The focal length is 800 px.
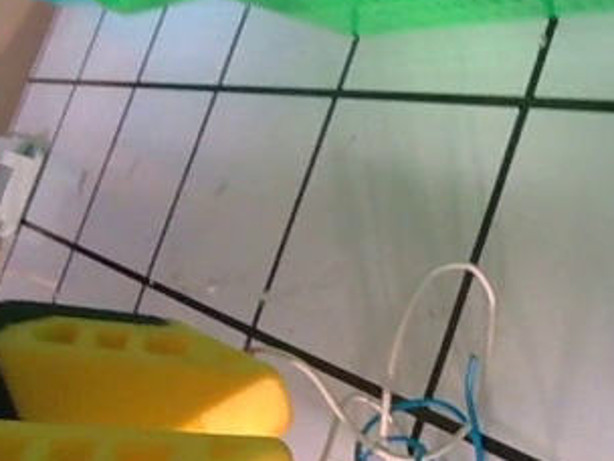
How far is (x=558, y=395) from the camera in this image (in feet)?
0.659

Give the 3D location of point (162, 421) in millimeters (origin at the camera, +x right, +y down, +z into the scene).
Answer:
(-31, 42, 182)

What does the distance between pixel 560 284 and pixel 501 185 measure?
0.135 ft

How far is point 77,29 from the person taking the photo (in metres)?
0.601

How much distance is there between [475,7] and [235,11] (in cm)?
20.2

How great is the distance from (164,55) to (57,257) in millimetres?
135

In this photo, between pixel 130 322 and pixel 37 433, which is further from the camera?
pixel 130 322

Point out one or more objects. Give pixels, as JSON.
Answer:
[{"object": "cables", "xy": [475, 451]}]

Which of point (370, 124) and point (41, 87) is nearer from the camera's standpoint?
point (370, 124)

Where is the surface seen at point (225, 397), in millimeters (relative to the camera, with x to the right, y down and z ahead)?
(-18, 37, 181)

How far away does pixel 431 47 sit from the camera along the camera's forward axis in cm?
28.4

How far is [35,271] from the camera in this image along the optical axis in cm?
51.4

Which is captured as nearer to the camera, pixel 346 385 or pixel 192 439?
pixel 192 439

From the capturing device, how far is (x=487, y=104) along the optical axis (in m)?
0.253

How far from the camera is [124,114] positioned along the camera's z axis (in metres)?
0.486

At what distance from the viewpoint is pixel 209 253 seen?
0.360 metres

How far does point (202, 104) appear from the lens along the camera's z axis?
40.9cm

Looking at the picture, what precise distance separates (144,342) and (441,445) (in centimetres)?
9.1
